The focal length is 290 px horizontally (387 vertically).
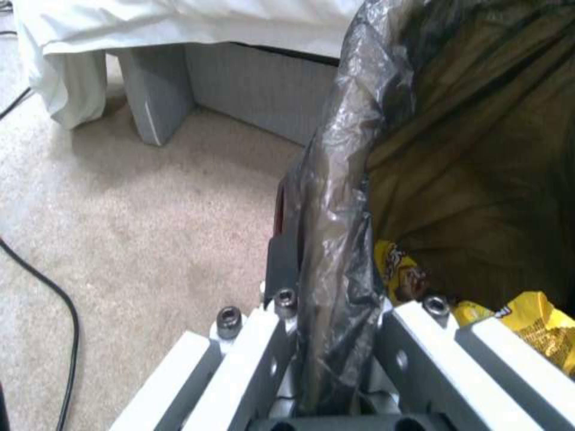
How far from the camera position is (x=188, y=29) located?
46.7cm

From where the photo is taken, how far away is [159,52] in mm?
585

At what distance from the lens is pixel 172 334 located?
1.421 feet

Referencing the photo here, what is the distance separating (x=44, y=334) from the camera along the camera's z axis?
1.348 feet

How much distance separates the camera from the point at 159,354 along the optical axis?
41.6 cm
